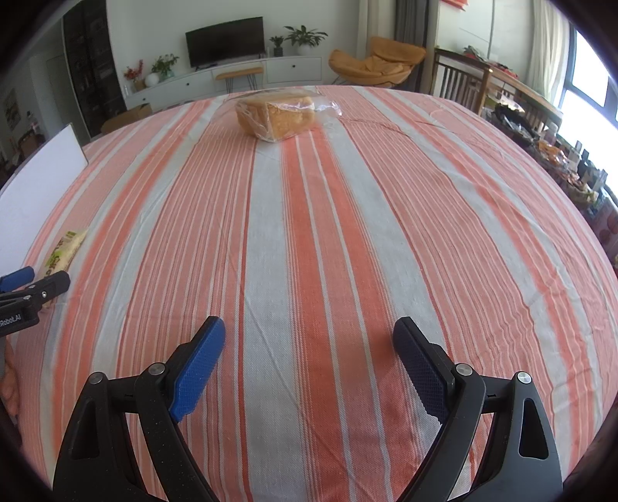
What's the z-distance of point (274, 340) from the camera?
4.5 in.
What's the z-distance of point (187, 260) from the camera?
5.8 in.
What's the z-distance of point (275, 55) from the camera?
75.0 in.
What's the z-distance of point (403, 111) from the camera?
12.9 in.
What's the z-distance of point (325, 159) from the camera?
8.5 in.
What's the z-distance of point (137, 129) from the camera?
13.9 in.
